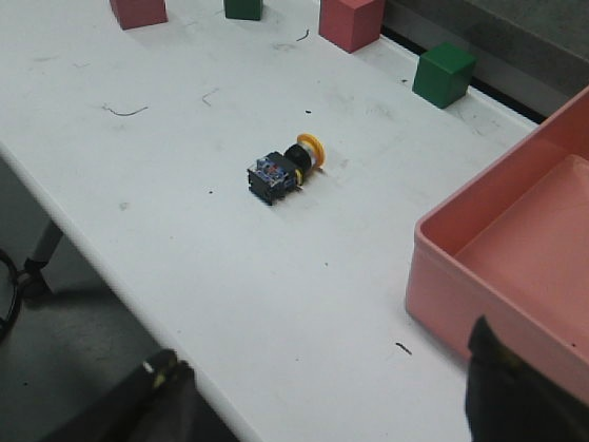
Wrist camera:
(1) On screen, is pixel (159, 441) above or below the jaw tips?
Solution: below
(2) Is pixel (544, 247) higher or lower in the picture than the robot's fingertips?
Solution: higher
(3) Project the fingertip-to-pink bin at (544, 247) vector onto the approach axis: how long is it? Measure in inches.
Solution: 14.2 in
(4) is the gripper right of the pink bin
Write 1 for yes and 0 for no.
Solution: 0
